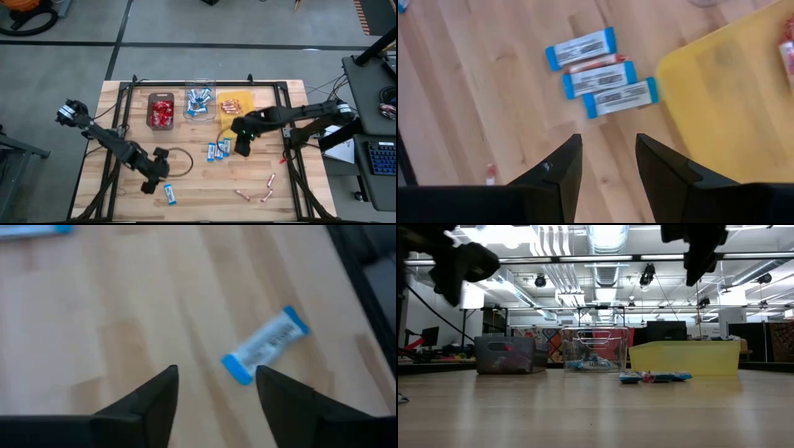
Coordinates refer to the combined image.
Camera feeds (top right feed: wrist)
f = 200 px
The Euclidean distance from the gripper fingertips to the yellow tray at pixel (744, 93) is 225 millimeters.
As shown by the wrist cam, the gripper reaches the pinkish stick at pixel (597, 62) in aim by moving up.
The gripper's remaining advance to be level with the pinkish stick at pixel (597, 62) is 171 millimeters.
The lateral move that lines the hand up with the pinkish stick at pixel (597, 62) is 8 millimeters left.
